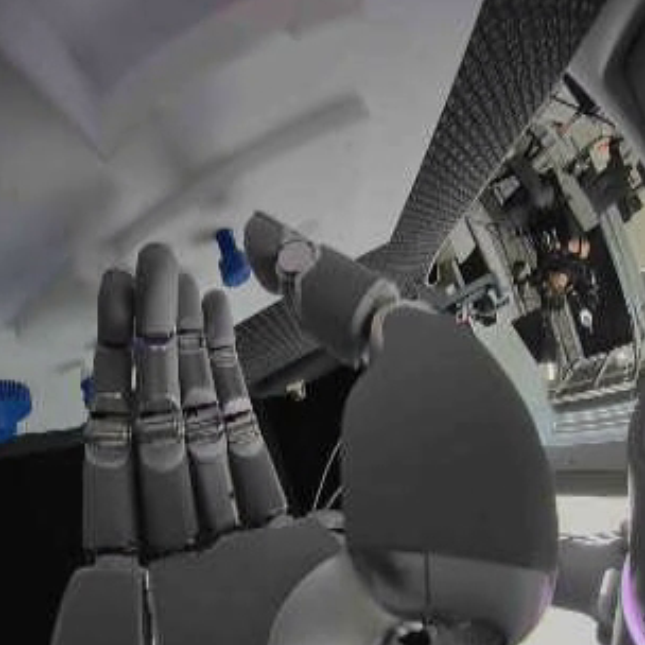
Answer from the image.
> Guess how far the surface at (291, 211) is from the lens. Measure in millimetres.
It's roughly 136 millimetres from the lens.
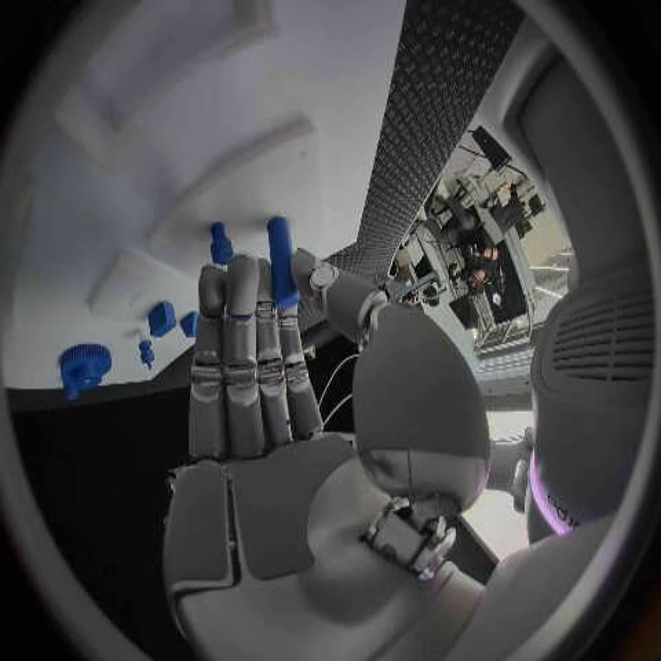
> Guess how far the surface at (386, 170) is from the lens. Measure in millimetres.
It's roughly 139 millimetres from the lens.
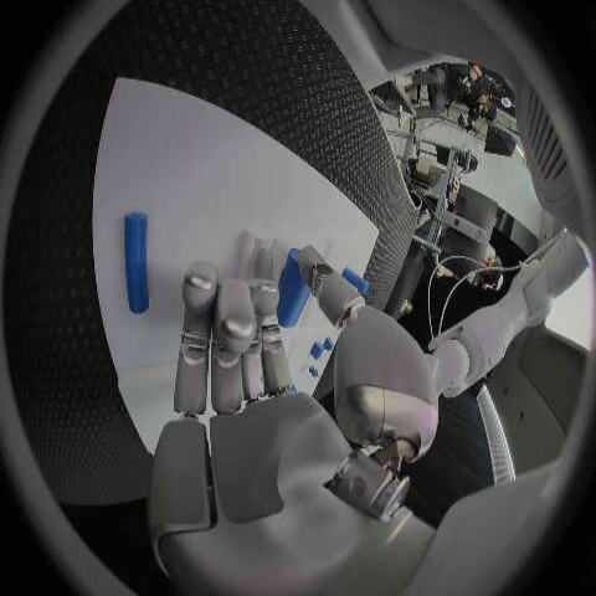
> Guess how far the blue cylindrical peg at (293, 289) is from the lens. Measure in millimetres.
It's roughly 152 millimetres from the lens.
